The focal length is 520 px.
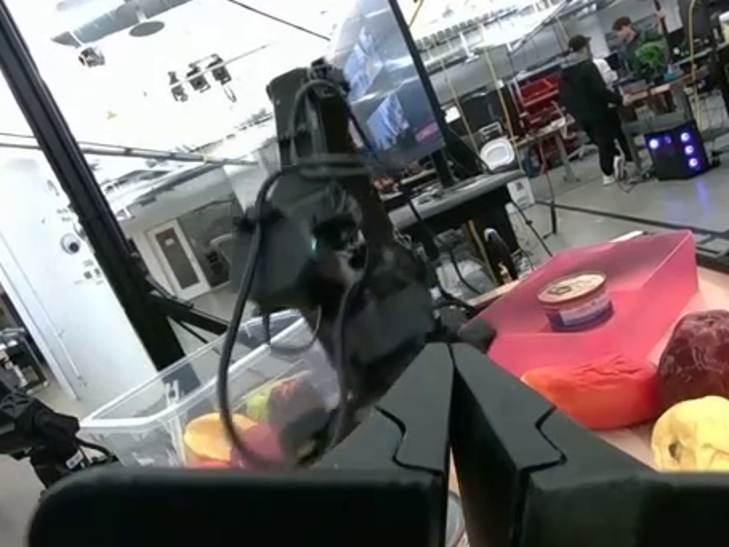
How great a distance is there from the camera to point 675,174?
4.231 meters

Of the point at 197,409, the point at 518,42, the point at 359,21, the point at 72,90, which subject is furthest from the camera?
the point at 518,42

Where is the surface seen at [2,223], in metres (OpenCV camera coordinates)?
(-2.393, -0.328, 3.608)

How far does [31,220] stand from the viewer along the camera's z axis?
3.613 meters

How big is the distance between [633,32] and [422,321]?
16.607ft

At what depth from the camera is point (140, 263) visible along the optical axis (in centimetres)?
76.2

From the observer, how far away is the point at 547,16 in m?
4.609

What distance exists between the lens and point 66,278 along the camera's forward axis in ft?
11.957

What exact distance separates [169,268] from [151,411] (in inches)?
164.66

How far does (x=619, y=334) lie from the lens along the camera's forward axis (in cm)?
45.5

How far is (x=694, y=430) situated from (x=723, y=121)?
503.1 cm

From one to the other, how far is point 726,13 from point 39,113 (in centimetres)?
429.9

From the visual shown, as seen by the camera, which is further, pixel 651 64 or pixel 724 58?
pixel 651 64

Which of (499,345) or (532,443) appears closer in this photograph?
(532,443)

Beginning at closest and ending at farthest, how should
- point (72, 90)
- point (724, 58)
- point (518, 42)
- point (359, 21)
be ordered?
point (359, 21) < point (724, 58) < point (72, 90) < point (518, 42)

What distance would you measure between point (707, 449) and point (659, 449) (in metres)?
0.040

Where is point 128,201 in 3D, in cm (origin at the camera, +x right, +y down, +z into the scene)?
(-194.5, -59.7, 446.2)

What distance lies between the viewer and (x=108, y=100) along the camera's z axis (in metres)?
4.230

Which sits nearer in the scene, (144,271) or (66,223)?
(144,271)

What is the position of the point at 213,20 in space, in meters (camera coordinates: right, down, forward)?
(-1.220, -2.065, 4.343)

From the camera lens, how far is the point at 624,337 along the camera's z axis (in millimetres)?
462

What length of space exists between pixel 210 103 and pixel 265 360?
4327 mm

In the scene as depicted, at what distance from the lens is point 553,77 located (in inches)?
184.82
